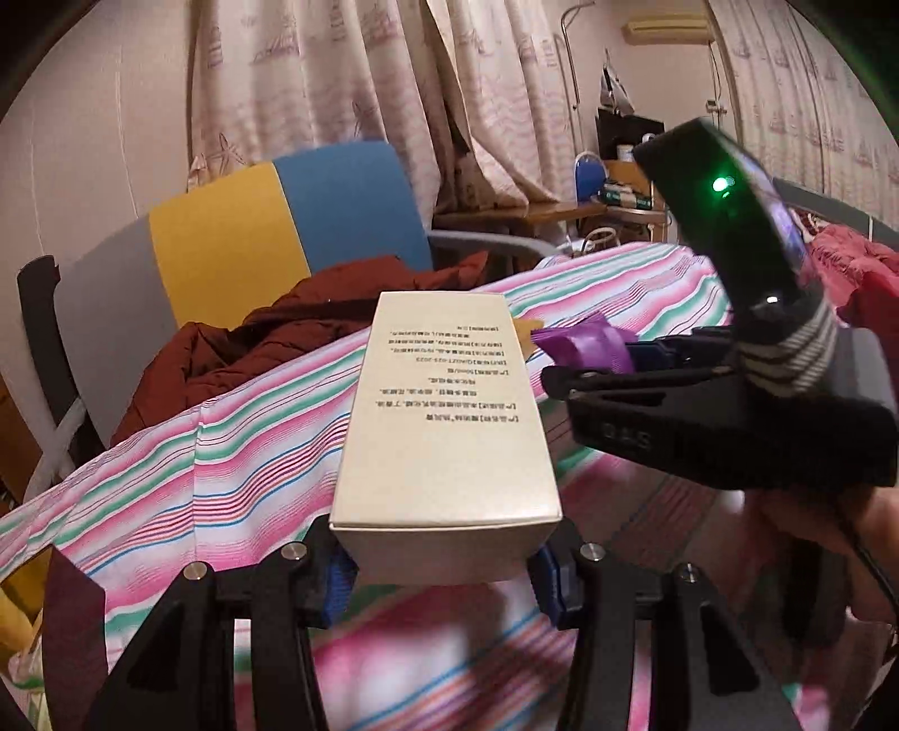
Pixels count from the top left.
Query: Which half of the photo should I crop off to keep the part of the dark red garment seen at (x=204, y=361), left or right?
Result: right
Query: Suppose the right side of the image were blacked out. Would the part of the striped cloth seen at (x=229, y=481) be hidden?
Result: no
